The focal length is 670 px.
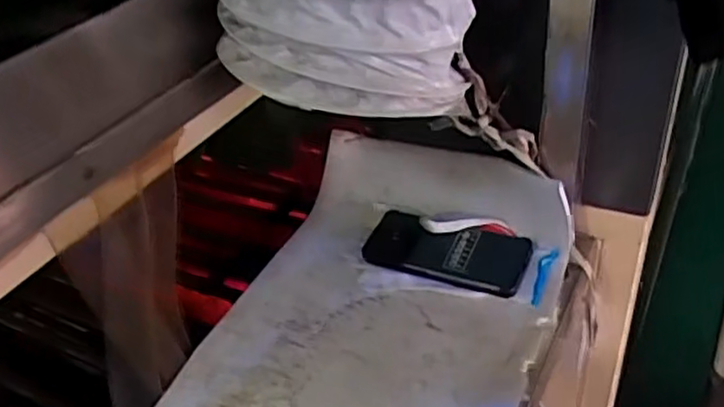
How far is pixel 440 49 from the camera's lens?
517mm

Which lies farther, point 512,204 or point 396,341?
point 512,204

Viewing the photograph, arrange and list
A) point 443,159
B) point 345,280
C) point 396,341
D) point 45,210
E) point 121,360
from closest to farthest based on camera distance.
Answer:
point 45,210 → point 121,360 → point 396,341 → point 345,280 → point 443,159

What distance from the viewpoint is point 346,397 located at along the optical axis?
59.0 cm

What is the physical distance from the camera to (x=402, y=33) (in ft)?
1.617

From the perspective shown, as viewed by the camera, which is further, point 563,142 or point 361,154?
point 361,154

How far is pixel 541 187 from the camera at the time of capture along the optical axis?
679mm

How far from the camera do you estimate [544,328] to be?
0.640m

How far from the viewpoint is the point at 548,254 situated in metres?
0.691

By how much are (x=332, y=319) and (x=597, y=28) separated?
14.55 inches

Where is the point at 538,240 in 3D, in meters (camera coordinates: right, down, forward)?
(0.184, 0.039, 0.702)

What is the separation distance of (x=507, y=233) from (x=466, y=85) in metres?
0.194

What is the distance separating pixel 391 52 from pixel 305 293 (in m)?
0.292

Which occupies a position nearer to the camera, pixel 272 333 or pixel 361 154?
pixel 272 333

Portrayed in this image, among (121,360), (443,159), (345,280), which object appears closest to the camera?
(121,360)

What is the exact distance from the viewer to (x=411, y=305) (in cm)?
66.7

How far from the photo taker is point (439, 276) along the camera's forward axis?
68.2 cm

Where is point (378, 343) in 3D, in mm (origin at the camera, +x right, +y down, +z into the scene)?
(15, 134, 638)

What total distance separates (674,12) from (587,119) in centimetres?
11.6

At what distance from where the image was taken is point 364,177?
2.599ft

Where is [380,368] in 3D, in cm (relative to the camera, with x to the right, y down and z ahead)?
(1.7, 15.2, 61.6)

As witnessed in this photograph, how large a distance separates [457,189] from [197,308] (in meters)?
0.329

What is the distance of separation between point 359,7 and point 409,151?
0.325m
